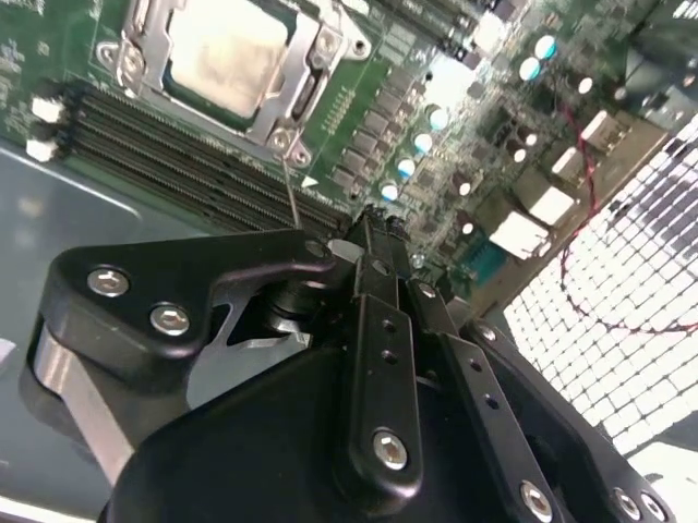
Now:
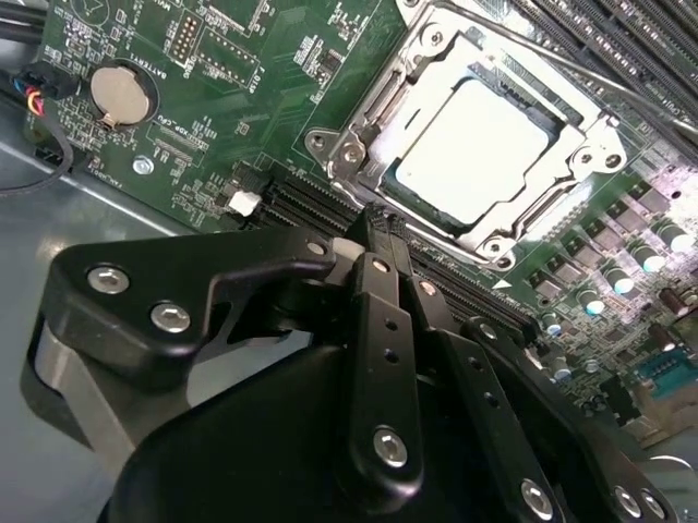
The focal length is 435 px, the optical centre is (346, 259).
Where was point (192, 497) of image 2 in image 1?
on the gripper
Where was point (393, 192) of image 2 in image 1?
[176, 93]
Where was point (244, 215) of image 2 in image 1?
[51, 122]
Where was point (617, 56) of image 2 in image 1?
out of view
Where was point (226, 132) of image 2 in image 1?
[31, 54]
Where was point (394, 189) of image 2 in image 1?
[175, 90]
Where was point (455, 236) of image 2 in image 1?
[242, 132]
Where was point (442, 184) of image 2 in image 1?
[212, 81]
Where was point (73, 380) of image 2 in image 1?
on the gripper
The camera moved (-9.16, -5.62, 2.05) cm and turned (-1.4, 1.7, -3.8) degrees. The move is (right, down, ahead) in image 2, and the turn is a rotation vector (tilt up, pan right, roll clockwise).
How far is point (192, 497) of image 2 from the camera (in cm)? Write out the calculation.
Match in image 1: it moves with the camera, so can't triangulate
Depth by eye ≈ 5.1 cm
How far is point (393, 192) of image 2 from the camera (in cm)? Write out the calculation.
Match in image 1: (176, 93)
Lens distortion: small
Without the rotation = (176, 93) rotated by (1.4, -1.7, 3.8) degrees = (171, 67)
Shift in x = 171 − 393 = -222 px
Pixels from centre = 171 − 346 = -175 px
Depth = (focal length × move right − pixels from centre × move ahead) ÷ shift = (435 × (-9.16) − (-175) × 2.05) ÷ (-222) = (-3984.6 − (-358.75)) ÷ (-222) = -3625.85 ÷ (-222) = 16.3 cm
